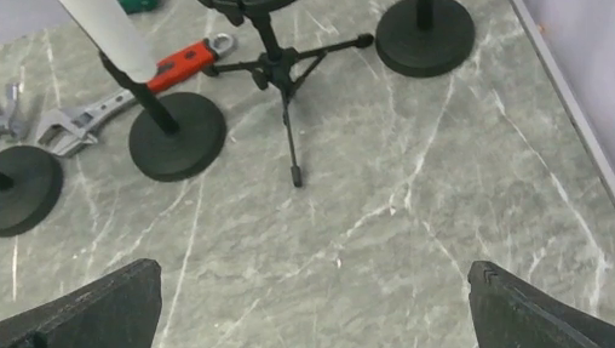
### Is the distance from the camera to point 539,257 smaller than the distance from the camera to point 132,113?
Yes.

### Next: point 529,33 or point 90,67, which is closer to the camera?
Point 529,33.

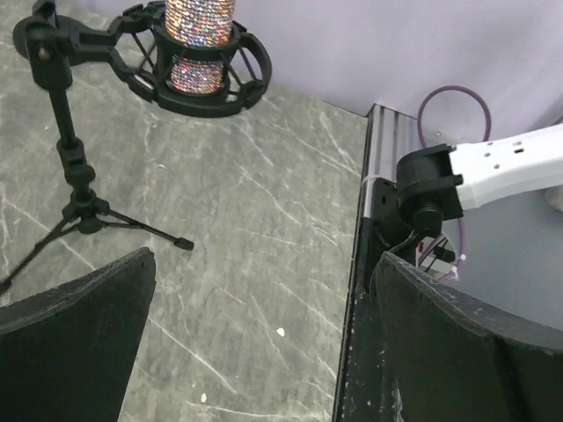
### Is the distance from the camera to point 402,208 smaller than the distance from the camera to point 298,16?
Yes.

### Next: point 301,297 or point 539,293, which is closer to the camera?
Point 301,297.

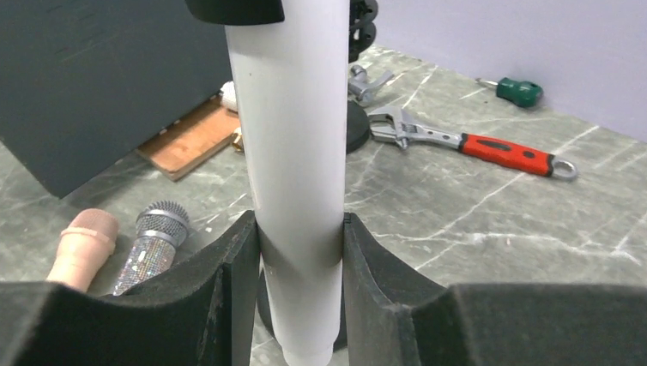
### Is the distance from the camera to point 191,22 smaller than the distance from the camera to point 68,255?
No.

